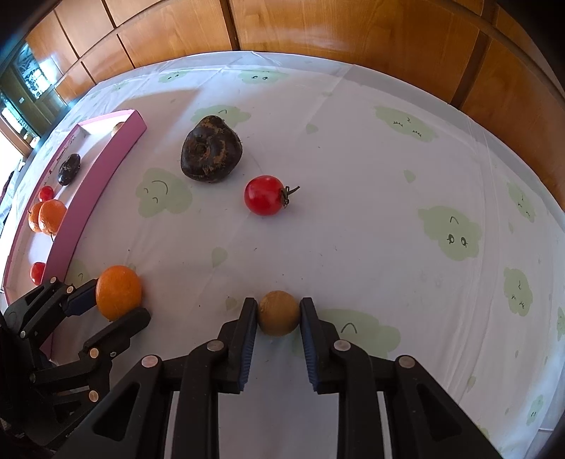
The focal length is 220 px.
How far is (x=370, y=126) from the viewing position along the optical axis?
0.165 metres

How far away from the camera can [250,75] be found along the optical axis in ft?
0.689

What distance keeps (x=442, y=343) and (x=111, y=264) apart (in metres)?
0.255

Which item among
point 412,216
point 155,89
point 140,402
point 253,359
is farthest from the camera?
point 155,89

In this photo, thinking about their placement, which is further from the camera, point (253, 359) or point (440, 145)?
point (440, 145)

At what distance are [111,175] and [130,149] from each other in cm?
3.8

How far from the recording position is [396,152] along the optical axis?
15.3 cm

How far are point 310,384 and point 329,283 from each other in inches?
2.41

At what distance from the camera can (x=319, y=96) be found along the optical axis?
18.3cm

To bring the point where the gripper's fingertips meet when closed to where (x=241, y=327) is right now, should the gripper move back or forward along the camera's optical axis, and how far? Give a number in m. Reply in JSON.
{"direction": "back", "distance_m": 0.040}

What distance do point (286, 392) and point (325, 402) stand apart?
2.4 cm

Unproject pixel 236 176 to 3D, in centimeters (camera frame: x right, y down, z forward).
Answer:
(-3.1, -5.3, 15.5)

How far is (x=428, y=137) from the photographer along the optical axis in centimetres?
15.8

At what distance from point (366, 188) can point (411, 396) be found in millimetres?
134

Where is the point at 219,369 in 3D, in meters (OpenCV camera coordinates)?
(-0.021, 0.045, 0.068)

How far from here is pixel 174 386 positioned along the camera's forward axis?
62 mm

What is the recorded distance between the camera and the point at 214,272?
0.132 m

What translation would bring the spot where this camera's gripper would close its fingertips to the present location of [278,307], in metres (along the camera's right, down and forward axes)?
(-0.001, -0.006, -0.023)

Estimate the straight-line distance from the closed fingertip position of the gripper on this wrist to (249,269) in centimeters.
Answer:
2.9

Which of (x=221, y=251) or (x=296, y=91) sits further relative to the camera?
(x=296, y=91)

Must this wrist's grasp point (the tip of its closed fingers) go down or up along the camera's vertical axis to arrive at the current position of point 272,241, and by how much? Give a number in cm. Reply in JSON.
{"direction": "up", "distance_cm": 3.9}

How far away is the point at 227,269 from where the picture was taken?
0.132 metres

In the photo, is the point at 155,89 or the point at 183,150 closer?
the point at 183,150

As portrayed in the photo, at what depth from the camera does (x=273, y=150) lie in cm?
16.1

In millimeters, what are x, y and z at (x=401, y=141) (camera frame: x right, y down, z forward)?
(112, -95, 157)

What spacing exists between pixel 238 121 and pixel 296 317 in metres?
0.175

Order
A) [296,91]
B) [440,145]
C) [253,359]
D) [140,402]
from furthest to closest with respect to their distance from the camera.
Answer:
[296,91] > [440,145] > [253,359] > [140,402]
